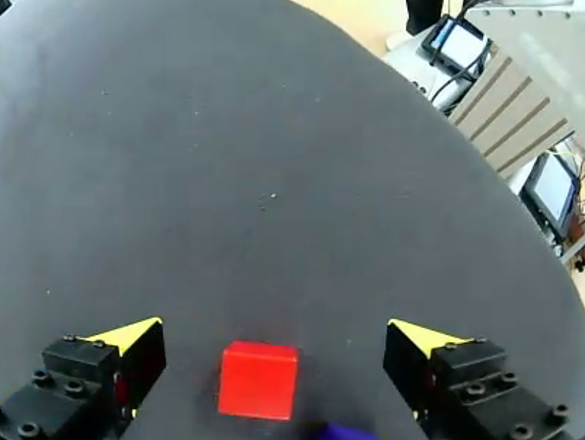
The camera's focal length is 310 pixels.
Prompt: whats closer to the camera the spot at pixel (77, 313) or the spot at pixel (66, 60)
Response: spot at pixel (77, 313)

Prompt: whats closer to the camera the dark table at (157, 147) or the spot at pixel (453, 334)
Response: spot at pixel (453, 334)

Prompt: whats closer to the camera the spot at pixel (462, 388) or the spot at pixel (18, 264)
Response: spot at pixel (462, 388)

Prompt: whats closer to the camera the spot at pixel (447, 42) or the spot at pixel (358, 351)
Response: spot at pixel (358, 351)

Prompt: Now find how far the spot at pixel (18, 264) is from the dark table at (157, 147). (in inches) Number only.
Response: 5.4

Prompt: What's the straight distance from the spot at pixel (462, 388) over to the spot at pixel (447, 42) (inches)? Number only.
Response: 37.8

